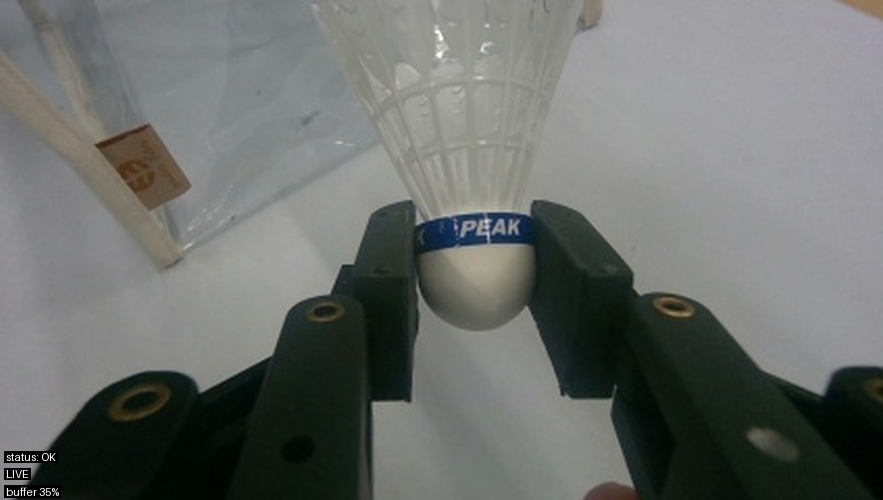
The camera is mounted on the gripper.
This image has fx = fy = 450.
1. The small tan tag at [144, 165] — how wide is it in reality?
1.7 centimetres.
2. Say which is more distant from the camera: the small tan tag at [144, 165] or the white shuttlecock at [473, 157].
The small tan tag.
